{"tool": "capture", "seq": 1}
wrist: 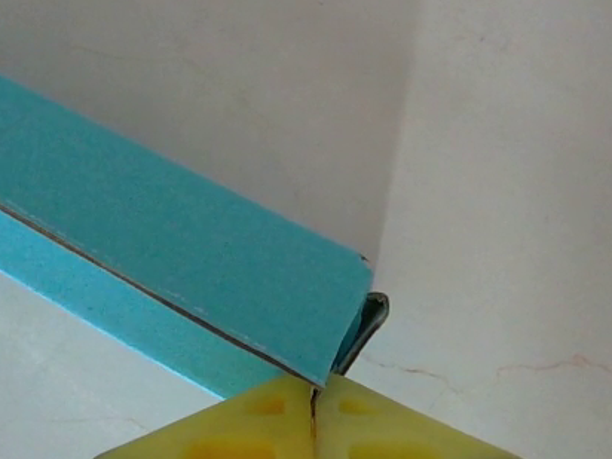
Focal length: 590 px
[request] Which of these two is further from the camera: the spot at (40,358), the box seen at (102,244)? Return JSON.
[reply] {"answer": "spot at (40,358)"}
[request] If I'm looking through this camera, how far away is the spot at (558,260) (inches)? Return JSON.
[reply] {"answer_in": 8.5}
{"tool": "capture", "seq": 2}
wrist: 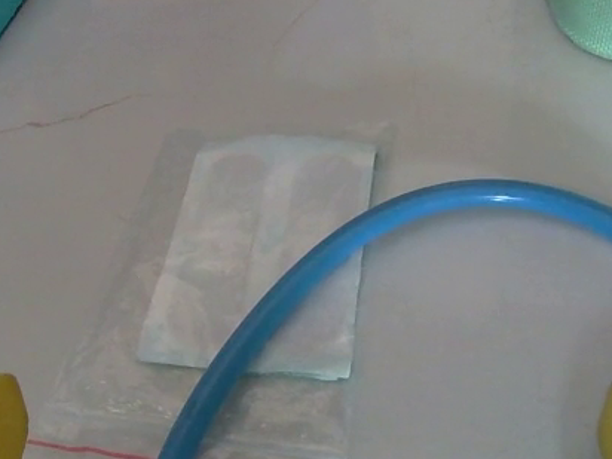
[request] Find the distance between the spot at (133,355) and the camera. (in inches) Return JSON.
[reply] {"answer_in": 7.1}
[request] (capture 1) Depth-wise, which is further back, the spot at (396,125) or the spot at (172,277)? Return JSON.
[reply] {"answer": "spot at (396,125)"}
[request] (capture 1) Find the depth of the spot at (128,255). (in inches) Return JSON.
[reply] {"answer_in": 3.5}
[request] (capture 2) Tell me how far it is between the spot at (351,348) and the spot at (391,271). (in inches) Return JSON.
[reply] {"answer_in": 1.1}
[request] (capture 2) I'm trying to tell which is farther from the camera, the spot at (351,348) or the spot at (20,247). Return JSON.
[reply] {"answer": "spot at (20,247)"}
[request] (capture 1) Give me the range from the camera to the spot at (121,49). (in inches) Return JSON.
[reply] {"answer_in": 9.4}
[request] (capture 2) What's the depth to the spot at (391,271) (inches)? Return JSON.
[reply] {"answer_in": 7.0}
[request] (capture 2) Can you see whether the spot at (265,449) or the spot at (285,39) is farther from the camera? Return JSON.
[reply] {"answer": "spot at (285,39)"}
